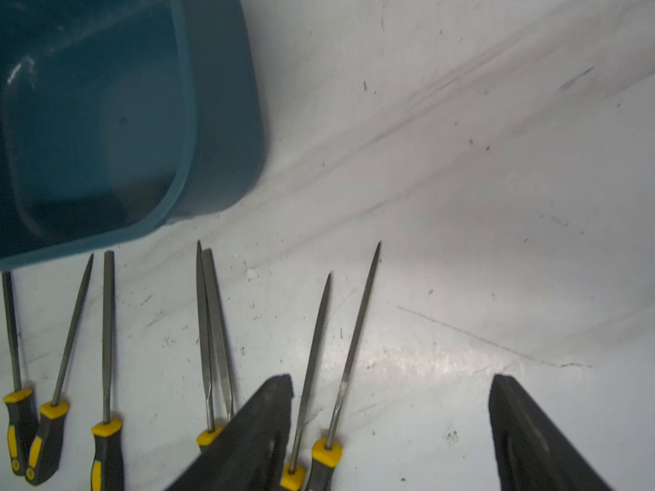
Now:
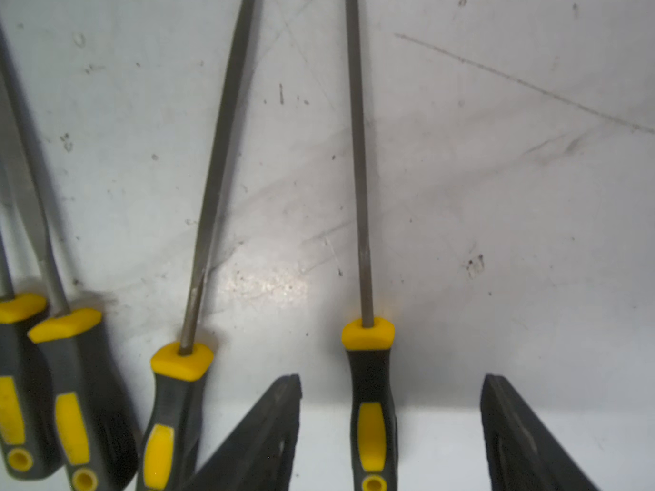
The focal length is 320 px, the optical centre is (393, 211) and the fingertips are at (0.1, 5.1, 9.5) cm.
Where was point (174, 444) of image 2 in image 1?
out of view
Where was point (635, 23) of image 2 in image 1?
[530, 303]
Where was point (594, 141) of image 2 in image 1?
[517, 368]
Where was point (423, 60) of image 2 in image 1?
[412, 320]
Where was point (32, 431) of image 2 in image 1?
out of view
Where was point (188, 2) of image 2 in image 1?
[299, 290]
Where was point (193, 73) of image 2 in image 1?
[300, 322]
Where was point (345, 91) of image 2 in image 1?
[373, 333]
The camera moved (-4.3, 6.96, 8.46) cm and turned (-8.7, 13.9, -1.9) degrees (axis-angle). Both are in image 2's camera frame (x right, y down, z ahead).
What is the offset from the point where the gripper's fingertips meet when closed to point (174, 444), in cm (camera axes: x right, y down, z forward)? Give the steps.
Same point in image 1: out of view, so can't triangulate
Depth ~ 10.4 cm
Right of the camera ~ -7.1 cm
Down from the camera ~ 7.1 cm
From the fingertips = (right, down, depth) - fingertips = (-7.1, 7.1, 10.4) - (0.1, 5.1, 9.5) = (-7.2, 2.0, 0.9) cm
Between the fingers? no
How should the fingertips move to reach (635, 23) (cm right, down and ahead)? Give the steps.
Same point in image 1: (530, 303)
Lens distortion: small, but non-square pixels can throw off triangulation
Depth ~ 9.2 cm
Right of the camera ~ 7.0 cm
Down from the camera ~ -5.1 cm
From the fingertips = (right, down, depth) - fingertips = (7.0, -5.1, 9.2) - (0.1, 5.1, 9.5) = (6.9, -10.2, -0.3) cm
Between the fingers? no
